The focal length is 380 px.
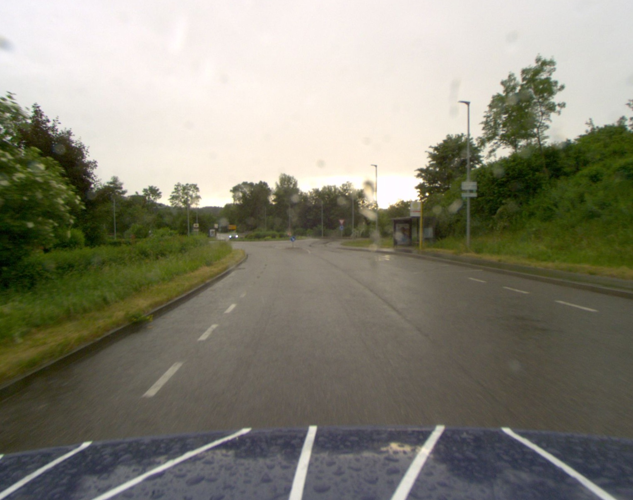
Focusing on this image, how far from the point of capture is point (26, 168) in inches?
324

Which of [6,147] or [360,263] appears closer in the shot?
[6,147]

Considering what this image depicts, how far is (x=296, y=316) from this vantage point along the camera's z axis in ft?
25.1

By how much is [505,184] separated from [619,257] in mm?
10345

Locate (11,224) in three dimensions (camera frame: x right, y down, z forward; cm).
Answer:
(-588, -50, 722)

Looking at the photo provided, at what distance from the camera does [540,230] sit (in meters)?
17.4

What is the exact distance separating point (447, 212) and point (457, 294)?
784 inches

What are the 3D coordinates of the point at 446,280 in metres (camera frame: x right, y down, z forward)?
(4.02, 0.94, 11.71)

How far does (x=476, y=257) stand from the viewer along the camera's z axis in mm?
18007

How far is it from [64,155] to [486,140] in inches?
1023

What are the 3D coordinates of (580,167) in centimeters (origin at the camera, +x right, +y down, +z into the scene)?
(1568, -490, 2231)

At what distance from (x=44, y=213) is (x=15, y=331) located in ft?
8.68

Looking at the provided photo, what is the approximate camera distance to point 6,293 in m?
8.60

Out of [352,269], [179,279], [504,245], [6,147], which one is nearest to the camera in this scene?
[6,147]

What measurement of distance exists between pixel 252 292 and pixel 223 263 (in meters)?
9.39

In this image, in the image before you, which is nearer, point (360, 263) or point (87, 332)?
point (87, 332)

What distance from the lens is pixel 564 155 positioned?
68.6ft

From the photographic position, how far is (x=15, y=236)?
6.72 metres

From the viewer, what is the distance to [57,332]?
6125 millimetres

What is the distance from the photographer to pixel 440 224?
2731 centimetres

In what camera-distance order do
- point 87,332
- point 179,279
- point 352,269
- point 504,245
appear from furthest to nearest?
point 504,245 → point 352,269 → point 179,279 → point 87,332

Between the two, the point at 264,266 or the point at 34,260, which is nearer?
the point at 34,260

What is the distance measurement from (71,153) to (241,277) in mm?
9923
